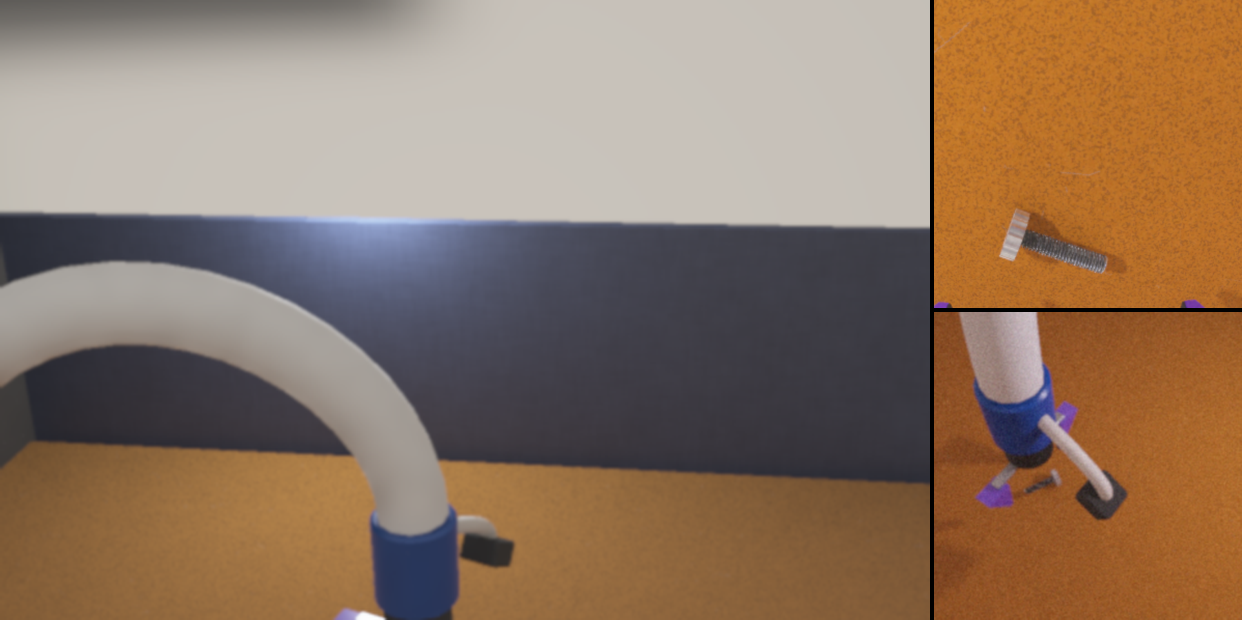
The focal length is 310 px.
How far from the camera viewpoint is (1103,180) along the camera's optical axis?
0.461ft

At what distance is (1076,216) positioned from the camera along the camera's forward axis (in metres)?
0.148

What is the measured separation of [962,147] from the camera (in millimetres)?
132

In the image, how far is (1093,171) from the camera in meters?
0.139

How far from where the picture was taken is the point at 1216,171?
139mm

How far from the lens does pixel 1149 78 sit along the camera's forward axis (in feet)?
0.402

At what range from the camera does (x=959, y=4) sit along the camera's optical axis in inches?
4.26

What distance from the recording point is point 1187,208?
147mm

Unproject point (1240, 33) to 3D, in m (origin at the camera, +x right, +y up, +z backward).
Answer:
(0.064, 0.052, -0.114)

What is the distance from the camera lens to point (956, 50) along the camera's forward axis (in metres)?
0.116
